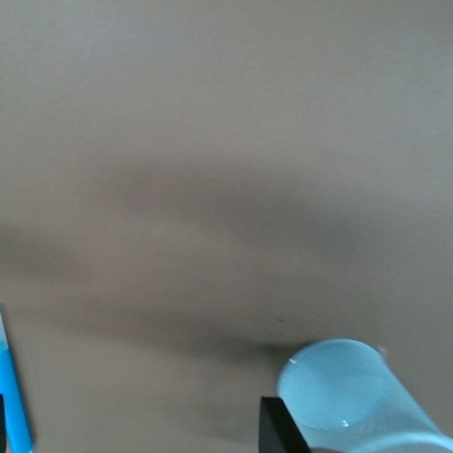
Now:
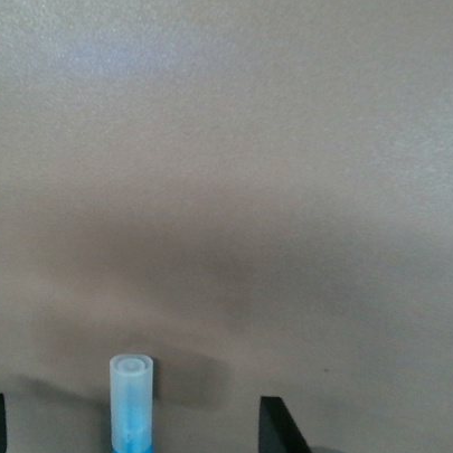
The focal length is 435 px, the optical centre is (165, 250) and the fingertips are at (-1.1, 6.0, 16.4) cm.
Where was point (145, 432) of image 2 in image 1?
[1, 341]
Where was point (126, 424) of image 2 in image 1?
out of view
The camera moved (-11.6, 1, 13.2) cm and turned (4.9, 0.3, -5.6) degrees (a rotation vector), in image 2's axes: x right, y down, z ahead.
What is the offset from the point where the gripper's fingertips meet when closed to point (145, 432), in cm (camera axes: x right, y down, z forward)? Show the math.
In image 1: (1, 341)
Lens distortion: small
With the camera's turn undone = (1, 341) rotated by (-4.9, -0.3, 5.6) degrees = (-15, 364)
Parallax in x = -15 - 145 = -160 px
Pixels from centre = -15 - 165 = -180 px
Depth = (focal length * move right - pixels from centre * move ahead) / parallax = (435 * (-11.6) - (-180) * 13.2) / (-160) = (-5046 - (-2376)) / (-160) = -2670 / (-160) = 16.7 cm
Right of the camera = (x - centre x) * depth / focal length = (145 - 165) * 16.7 / 435 = -0.8 cm
Down from the camera = (y - centre y) * depth / focal length = (432 - 250) * 16.7 / 435 = 7.0 cm
From the fingertips = (right, down, depth) - fingertips = (-0.8, 7.0, 16.7) - (-1.1, 6.0, 16.4) = (0.3, 1.0, 0.3) cm
If I closed now, would that point be between the fingertips? maybe
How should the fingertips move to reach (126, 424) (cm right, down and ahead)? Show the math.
In image 1: out of view, so can't triangulate
Depth ~ 16.0 cm
Right of the camera = (x - centre x) * depth / focal length = (126 - 165) * 16.0 / 435 = -1.4 cm
Down from the camera = (y - centre y) * depth / focal length = (424 - 250) * 16.0 / 435 = 6.4 cm
From the fingertips = (right, down, depth) - fingertips = (-1.4, 6.4, 16.0) - (-1.1, 6.0, 16.4) = (-0.3, 0.4, -0.4) cm
If I closed now, would that point be between the fingertips? yes
